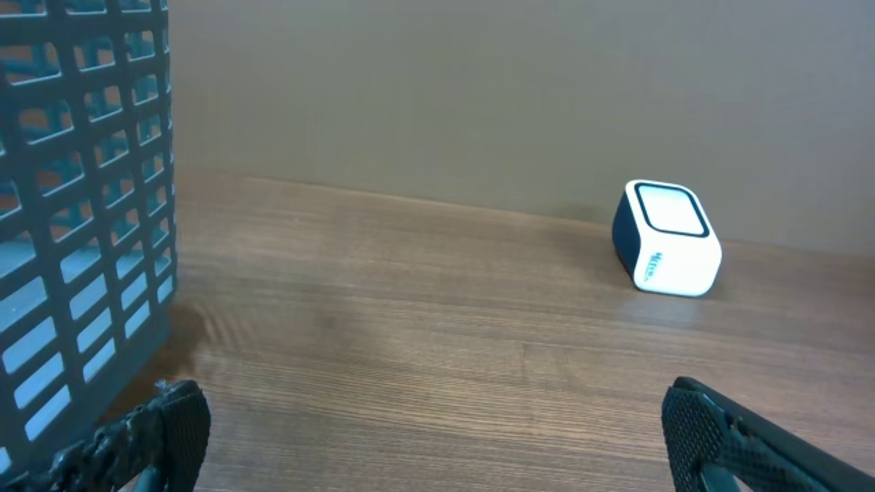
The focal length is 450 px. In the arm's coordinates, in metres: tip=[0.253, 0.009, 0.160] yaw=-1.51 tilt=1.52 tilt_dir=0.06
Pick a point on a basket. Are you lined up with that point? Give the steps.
Basket: pixel (86, 123)
Spot straight below the gripper: below the image
Offset right in the image ≈ -0.167 m
Offset up in the image ≈ 0.140 m
Image right, in the arm's axes = (cos(yaw), sin(yaw)) = (cos(-1.51), sin(-1.51)) = (0.061, -0.998)
Image up, in the arm's axes = (-sin(yaw), cos(yaw)) = (0.998, 0.061)
Move = offset right × image right + offset up × image up = -0.167 × (0.061, -0.998) + 0.140 × (0.998, 0.061) = (0.130, 0.175) m
New position = tip + move = (0.253, 0.009) + (0.130, 0.175) = (0.383, 0.184) m
Length of the move = √(0.130² + 0.175²) = 0.218 m
Lined up (within 0.02 m)? 0.218 ≥ 0.02, so no
